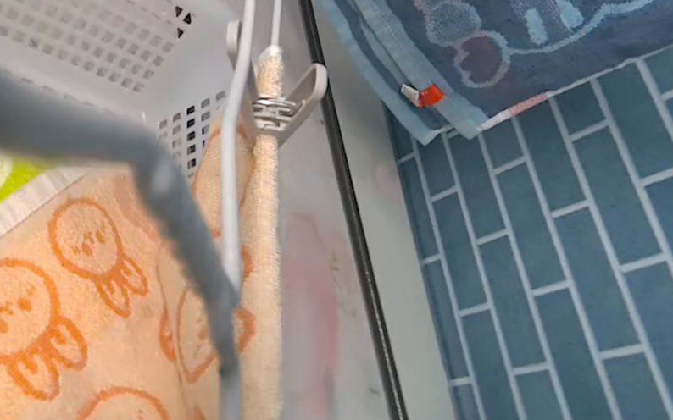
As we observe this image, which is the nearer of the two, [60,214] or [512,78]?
[60,214]

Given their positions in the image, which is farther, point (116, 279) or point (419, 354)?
point (419, 354)

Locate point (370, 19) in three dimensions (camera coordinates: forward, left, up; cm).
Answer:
(46.5, -2.6, 14.5)

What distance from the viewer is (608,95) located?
2.008 feet

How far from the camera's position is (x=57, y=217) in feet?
0.932

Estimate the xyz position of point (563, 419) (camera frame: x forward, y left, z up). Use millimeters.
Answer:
(603, -196, -172)

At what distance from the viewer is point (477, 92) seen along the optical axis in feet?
1.572

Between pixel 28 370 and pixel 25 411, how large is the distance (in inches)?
0.65

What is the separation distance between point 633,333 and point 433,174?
24.4cm

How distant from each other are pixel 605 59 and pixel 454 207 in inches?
11.13

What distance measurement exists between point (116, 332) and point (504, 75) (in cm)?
33.6

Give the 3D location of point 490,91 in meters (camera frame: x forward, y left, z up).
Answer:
(0.476, -0.116, 0.089)

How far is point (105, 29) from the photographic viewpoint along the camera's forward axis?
13.99 inches

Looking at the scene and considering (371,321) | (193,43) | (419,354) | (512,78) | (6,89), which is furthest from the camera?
(419,354)

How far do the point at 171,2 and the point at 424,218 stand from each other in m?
0.444

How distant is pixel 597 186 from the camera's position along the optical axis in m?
0.609

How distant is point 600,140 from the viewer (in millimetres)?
612

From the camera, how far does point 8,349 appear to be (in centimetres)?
25.2

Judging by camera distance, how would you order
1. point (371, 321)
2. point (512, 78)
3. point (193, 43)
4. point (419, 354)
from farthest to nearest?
point (419, 354)
point (371, 321)
point (512, 78)
point (193, 43)

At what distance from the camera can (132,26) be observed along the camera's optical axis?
36.0 centimetres

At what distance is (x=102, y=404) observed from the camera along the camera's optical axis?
0.894ft

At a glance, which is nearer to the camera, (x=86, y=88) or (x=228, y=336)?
(x=228, y=336)

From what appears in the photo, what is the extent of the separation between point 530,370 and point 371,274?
0.572ft
